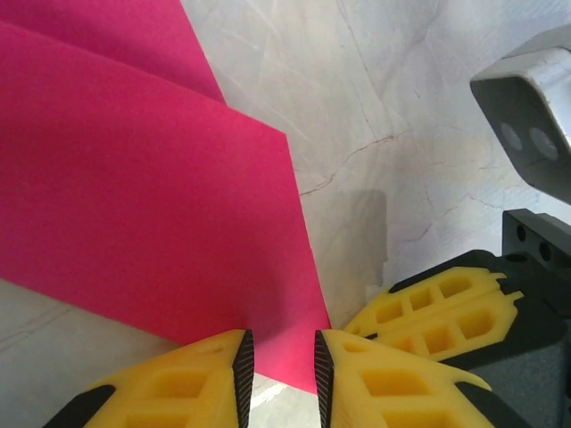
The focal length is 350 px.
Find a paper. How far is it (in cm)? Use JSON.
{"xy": [152, 214], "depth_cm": 6.9}
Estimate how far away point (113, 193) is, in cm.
6.4
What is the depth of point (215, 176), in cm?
7.7
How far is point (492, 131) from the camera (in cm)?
19.5
